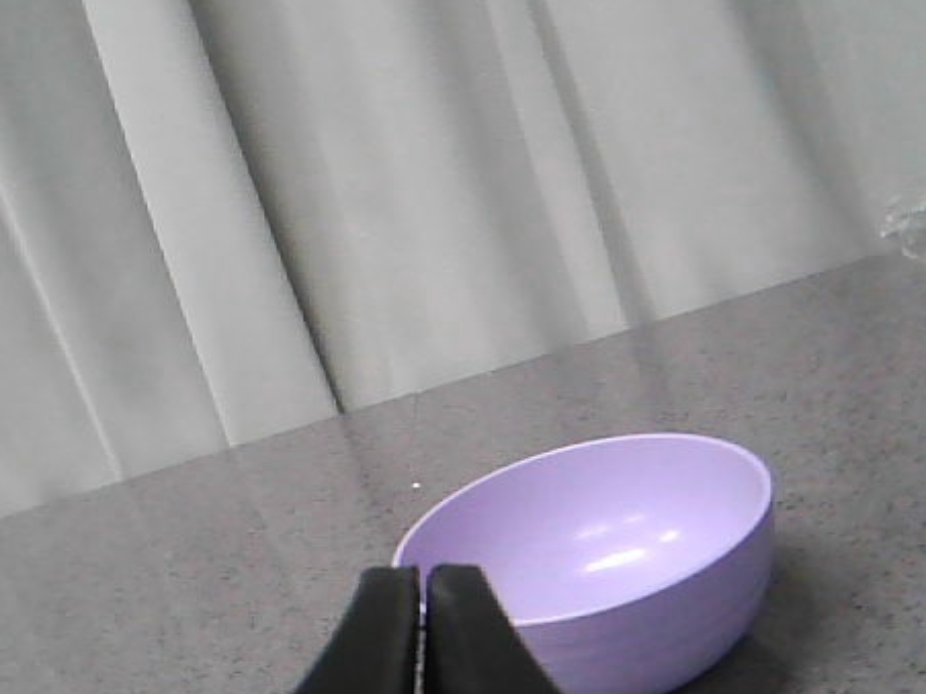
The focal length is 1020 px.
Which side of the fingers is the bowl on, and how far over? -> right by 7.9cm
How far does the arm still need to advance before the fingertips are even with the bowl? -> around 24.5cm
